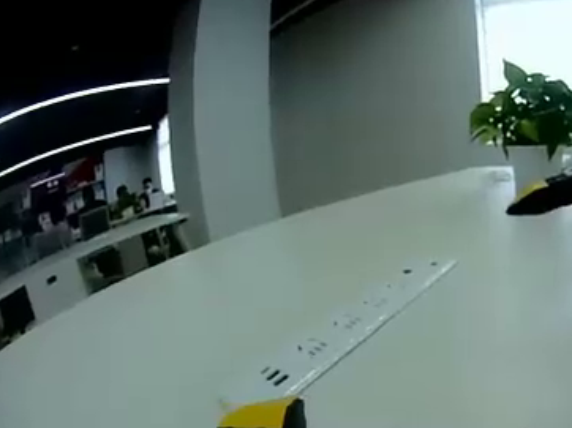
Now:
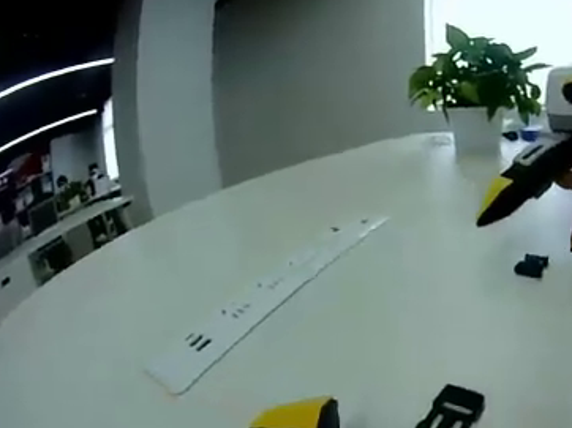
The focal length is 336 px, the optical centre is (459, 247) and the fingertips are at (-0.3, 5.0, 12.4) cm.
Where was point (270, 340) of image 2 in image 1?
[350, 380]
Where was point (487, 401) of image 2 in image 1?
out of view
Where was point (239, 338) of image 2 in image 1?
[317, 376]
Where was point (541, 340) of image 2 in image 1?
out of view
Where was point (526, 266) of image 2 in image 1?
out of view
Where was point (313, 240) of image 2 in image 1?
[384, 280]
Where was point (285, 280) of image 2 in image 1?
[362, 320]
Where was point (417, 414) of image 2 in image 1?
out of view
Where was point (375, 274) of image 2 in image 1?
[449, 318]
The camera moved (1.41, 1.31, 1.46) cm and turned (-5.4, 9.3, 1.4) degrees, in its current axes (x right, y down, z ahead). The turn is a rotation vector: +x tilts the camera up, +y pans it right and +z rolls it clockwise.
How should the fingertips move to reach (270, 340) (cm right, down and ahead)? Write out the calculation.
Same point in image 1: (350, 380)
Lens distortion: too large to triangulate
Depth by eye ≈ 17.8 cm
Right of the camera ≈ -11.7 cm
Down from the camera ≈ 5.7 cm
Offset = (right, down, depth) - fingertips = (-11.7, 5.7, 17.8) - (-0.3, 5.0, 12.4) = (-11.4, 0.7, 5.4) cm
Between the fingers? no
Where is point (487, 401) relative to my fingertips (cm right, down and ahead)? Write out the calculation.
Same point in image 1: out of view, so can't triangulate
Depth by eye ≈ 13.9 cm
Right of the camera ≈ 1.3 cm
Down from the camera ≈ 6.9 cm
Offset = (right, down, depth) - fingertips = (1.3, 6.9, 13.9) - (-0.3, 5.0, 12.4) = (1.6, 1.9, 1.5) cm
Between the fingers? no
